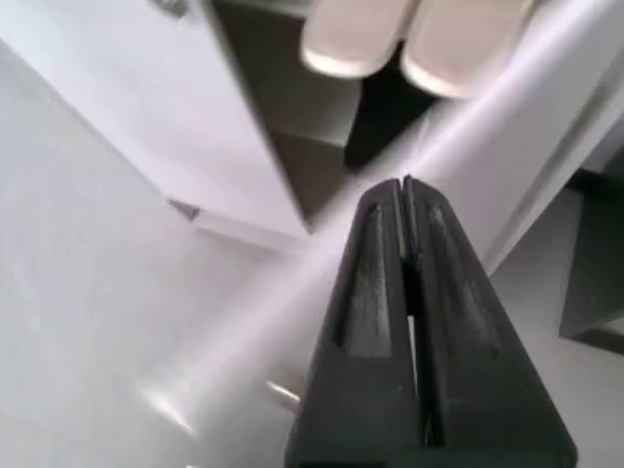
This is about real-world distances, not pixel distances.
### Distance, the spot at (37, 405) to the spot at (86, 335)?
~13.8 centimetres

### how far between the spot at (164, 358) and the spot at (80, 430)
~17.8 centimetres

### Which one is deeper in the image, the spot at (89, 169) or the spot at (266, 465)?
the spot at (89, 169)

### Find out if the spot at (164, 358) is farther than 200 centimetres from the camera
no

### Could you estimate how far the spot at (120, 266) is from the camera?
~99.4 centimetres

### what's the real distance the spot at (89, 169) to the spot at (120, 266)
~22.1 centimetres

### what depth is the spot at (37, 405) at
~94.5 centimetres

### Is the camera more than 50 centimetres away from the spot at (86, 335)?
yes

